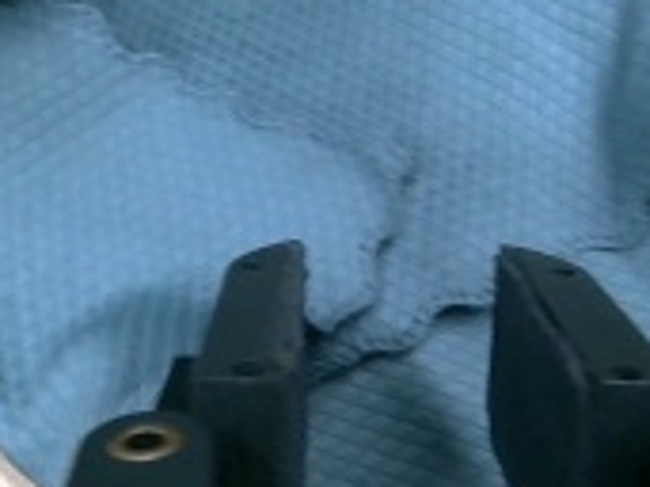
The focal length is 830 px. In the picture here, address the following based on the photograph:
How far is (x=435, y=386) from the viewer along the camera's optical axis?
0.402 feet

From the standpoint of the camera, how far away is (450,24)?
15.0 centimetres

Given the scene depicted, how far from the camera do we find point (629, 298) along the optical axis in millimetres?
128

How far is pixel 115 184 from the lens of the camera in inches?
4.73

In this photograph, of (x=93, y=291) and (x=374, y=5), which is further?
(x=374, y=5)

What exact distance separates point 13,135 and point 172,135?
0.024 m

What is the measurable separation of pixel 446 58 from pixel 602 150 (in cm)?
3.1

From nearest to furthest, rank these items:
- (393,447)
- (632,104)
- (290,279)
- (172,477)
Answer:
(172,477) → (290,279) → (393,447) → (632,104)

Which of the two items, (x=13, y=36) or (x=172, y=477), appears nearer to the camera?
(x=172, y=477)

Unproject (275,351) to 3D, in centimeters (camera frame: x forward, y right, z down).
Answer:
(7.4, -0.4, 1.0)

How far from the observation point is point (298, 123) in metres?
0.135

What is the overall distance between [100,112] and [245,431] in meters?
0.075

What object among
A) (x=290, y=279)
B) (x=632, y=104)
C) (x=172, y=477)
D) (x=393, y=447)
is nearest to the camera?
(x=172, y=477)

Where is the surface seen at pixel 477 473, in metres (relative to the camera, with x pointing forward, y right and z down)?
(0.113, 0.021, 0.032)

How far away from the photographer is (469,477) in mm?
114

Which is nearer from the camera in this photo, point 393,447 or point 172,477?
point 172,477

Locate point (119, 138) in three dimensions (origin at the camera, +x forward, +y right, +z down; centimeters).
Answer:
(12.6, -3.1, -1.6)

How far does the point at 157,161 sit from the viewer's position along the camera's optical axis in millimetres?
124

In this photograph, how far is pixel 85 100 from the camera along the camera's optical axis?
5.11 inches

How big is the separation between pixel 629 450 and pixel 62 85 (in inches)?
3.94

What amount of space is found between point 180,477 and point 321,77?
0.097 m

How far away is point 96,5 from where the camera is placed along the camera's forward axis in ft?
0.477

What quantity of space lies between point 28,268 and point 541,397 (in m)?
0.069
